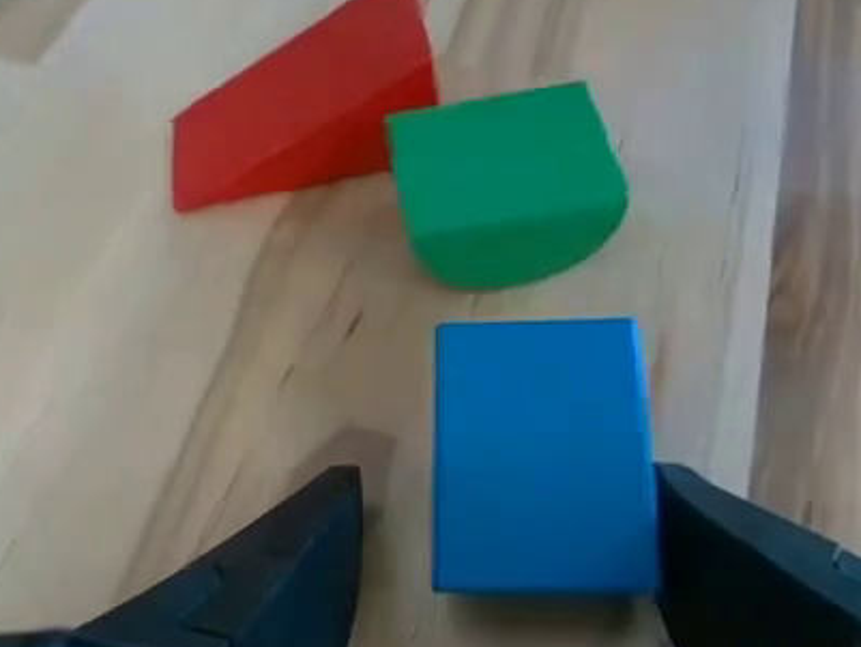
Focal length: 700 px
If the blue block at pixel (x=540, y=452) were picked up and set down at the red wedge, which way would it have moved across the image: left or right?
left

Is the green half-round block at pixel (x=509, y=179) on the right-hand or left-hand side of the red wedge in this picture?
right

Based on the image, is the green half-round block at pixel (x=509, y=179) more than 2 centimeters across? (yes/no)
yes

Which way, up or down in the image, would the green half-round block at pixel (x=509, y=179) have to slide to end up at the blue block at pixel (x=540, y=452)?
down

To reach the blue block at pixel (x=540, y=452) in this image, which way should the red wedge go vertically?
down

